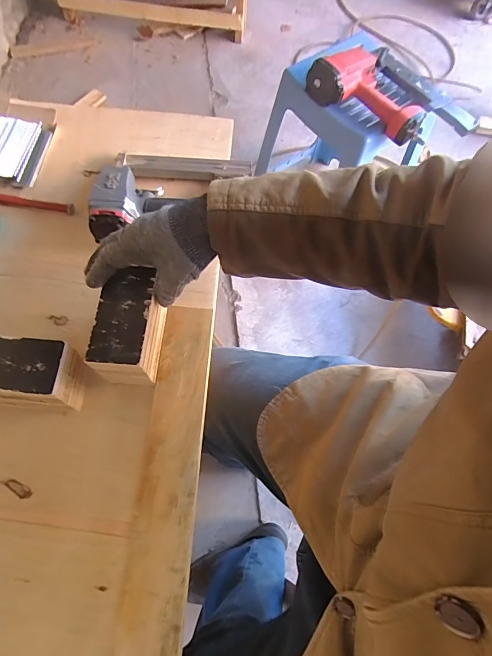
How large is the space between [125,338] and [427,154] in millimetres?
1317

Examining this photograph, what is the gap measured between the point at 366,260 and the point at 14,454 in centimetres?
43.4

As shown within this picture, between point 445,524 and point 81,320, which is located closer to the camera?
point 445,524

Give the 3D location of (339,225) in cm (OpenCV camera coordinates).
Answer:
(8.3, -9.1, 34.8)

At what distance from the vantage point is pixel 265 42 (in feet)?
4.92

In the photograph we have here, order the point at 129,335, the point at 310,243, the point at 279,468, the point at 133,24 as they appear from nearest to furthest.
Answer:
the point at 310,243 < the point at 129,335 < the point at 279,468 < the point at 133,24

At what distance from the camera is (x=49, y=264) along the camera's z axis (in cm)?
52.1

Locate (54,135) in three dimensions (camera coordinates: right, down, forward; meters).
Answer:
(-0.309, -0.309, 0.604)

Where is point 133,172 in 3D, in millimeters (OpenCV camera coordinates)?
(-169, -232, 567)

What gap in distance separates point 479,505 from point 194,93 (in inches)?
68.25

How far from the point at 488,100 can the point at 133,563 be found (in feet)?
5.69

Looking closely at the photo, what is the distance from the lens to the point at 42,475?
1.358 ft

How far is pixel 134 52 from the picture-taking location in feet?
4.80

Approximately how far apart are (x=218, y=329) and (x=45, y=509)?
750 mm

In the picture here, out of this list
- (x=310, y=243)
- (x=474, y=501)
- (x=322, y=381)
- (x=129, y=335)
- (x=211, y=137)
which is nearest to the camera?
(x=474, y=501)

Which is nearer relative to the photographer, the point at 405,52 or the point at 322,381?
the point at 322,381

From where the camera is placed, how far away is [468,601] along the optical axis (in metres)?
0.19

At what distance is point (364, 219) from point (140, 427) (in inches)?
13.03

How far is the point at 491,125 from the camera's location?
55.85 inches

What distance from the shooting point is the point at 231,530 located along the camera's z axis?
3.073 feet

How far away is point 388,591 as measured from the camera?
221 mm

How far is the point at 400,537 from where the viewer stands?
0.748ft

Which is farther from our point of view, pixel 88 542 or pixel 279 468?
pixel 279 468
